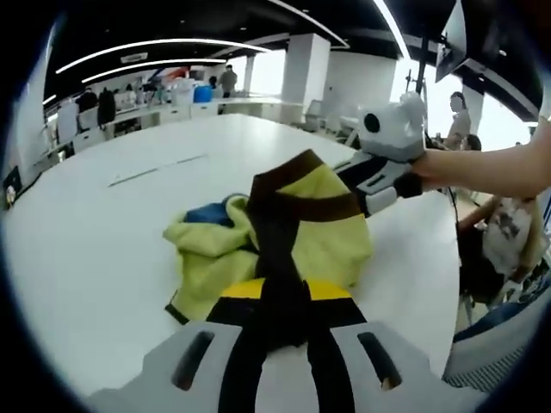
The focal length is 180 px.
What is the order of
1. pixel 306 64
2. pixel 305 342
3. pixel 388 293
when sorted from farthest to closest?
pixel 306 64
pixel 388 293
pixel 305 342

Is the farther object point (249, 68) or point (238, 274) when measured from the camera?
point (249, 68)

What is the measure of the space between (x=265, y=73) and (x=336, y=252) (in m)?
5.89

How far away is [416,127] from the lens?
0.488ft

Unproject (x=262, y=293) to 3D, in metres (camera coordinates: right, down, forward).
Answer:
(-0.012, 0.052, 0.096)

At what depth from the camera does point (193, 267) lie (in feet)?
0.45

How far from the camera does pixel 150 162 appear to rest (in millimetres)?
355

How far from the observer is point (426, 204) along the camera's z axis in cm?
35.0

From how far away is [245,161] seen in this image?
1.310 feet

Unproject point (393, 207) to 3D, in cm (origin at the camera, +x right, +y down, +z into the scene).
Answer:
(21.4, 0.8, 31.2)

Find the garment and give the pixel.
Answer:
[284,224]

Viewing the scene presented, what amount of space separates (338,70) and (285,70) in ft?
4.67

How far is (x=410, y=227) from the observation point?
0.862 ft

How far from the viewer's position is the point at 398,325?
124 mm

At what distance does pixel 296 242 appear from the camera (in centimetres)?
13.8

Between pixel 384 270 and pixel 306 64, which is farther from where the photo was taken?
pixel 306 64

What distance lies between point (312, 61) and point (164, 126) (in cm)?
381.2

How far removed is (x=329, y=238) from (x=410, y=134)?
0.14 m
